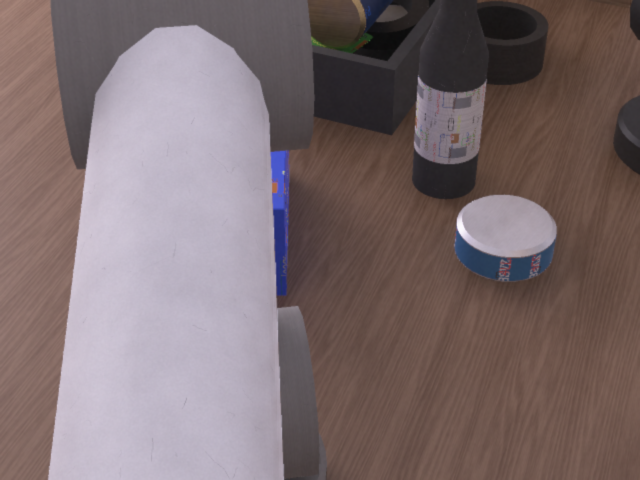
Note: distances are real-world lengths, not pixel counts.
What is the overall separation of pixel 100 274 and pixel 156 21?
14.8cm

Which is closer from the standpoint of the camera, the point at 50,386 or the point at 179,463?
the point at 179,463

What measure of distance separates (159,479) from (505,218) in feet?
2.11

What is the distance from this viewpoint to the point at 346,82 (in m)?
1.10

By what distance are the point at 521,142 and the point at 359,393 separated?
1.241 feet

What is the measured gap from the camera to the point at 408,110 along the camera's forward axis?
3.780 ft

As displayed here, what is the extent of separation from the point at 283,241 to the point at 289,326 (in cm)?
21.0

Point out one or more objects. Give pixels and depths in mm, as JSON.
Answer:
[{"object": "can", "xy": [505, 238], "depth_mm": 937}]

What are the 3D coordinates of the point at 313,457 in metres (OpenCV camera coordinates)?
(-0.004, 0.133, 0.683)

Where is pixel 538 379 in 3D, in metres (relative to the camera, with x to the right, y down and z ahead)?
(0.168, 0.107, 0.859)

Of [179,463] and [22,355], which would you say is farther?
[22,355]

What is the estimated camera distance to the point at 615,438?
0.81 metres

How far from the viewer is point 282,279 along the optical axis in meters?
0.92

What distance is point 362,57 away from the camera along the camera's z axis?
3.583 ft

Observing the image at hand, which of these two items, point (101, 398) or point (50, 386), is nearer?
point (101, 398)

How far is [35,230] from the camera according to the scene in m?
1.00

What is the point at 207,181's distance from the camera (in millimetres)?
454

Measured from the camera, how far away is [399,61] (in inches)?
42.75
